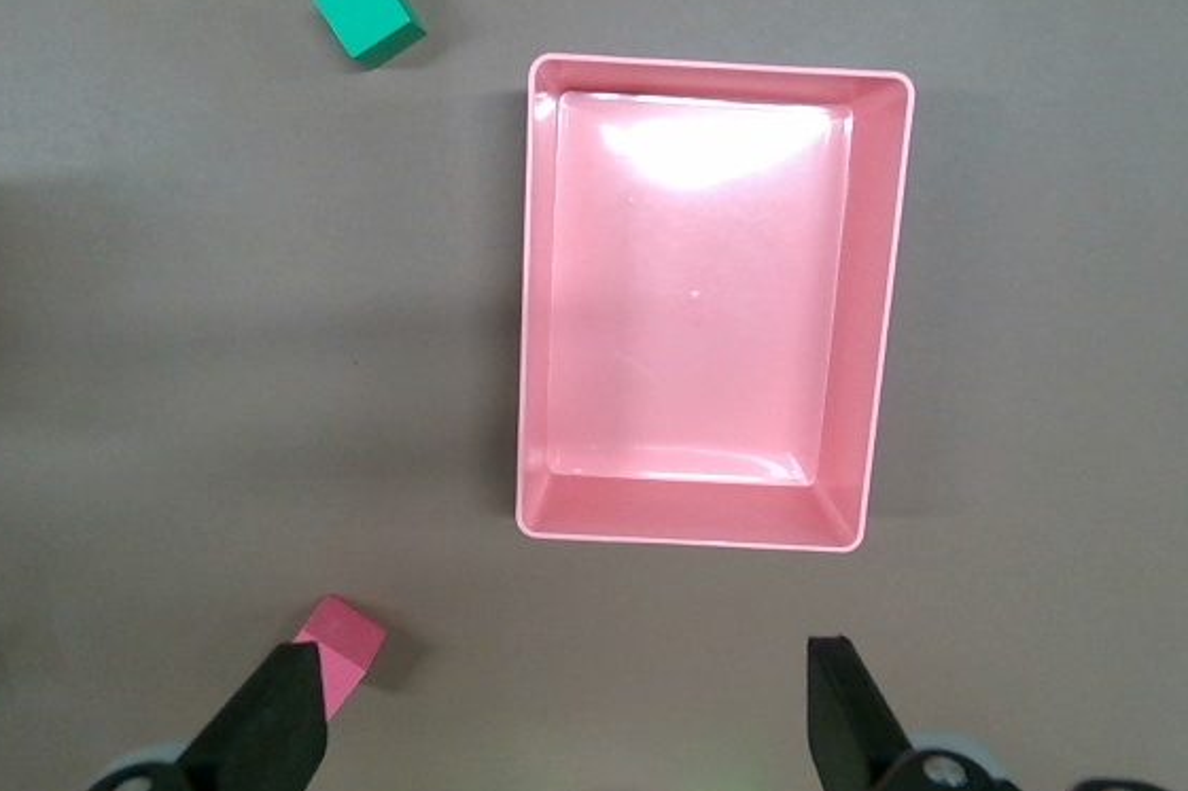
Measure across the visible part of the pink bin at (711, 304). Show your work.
Physical size ≈ 32.5 cm
Edge pixels: (699, 544), (722, 65)
Size in pixels = √((722 − 699)² + (544 − 65)²) = 480 px
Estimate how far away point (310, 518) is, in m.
0.679
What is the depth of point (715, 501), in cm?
63.4
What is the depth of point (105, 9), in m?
0.596
